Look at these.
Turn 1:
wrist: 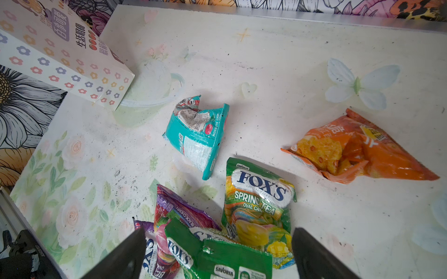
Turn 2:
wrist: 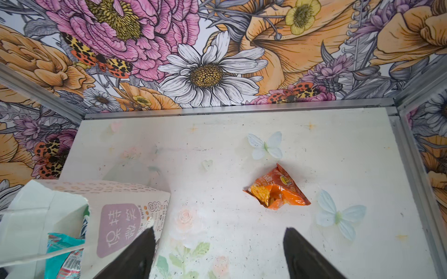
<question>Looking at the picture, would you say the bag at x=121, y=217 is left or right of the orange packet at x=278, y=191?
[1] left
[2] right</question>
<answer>[1] left</answer>
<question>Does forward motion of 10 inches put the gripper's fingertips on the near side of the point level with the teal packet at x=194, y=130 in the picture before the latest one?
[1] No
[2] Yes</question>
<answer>[1] No</answer>
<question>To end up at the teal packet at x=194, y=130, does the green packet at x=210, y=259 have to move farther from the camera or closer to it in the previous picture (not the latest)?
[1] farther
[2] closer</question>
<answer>[1] farther</answer>
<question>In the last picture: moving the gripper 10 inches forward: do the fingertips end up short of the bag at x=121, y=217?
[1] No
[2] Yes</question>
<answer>[1] No</answer>
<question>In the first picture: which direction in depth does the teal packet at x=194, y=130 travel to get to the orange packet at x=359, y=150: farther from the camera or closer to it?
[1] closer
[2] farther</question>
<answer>[1] closer</answer>
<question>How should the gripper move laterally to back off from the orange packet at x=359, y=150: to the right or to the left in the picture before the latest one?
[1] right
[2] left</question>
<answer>[2] left</answer>
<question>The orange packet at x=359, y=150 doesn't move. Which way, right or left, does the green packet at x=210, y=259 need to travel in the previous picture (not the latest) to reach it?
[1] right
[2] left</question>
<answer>[1] right</answer>
